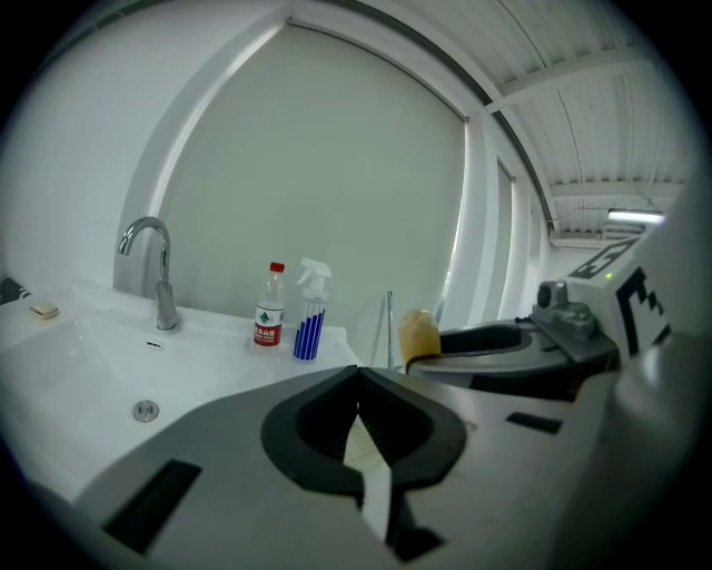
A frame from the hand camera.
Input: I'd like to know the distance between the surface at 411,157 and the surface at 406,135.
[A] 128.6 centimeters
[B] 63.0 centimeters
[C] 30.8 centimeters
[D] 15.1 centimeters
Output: D
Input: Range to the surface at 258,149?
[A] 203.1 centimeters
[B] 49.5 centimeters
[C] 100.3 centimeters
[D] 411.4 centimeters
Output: B
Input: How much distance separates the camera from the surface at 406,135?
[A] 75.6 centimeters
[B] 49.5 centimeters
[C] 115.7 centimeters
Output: A
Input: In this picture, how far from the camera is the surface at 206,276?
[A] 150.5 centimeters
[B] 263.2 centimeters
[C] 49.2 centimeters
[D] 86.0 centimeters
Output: C
